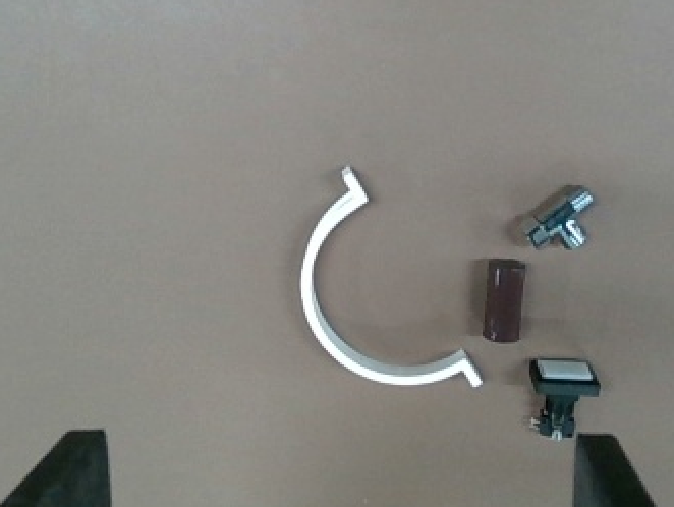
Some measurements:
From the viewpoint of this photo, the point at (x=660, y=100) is 59.0 centimeters away.
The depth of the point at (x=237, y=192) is 62.2 centimeters.
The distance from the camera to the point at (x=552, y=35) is 58.2 centimeters.
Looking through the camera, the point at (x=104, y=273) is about 64.2 centimeters away.
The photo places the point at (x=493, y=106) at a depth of 59.7 centimeters.
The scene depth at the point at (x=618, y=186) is 60.8 centimeters.
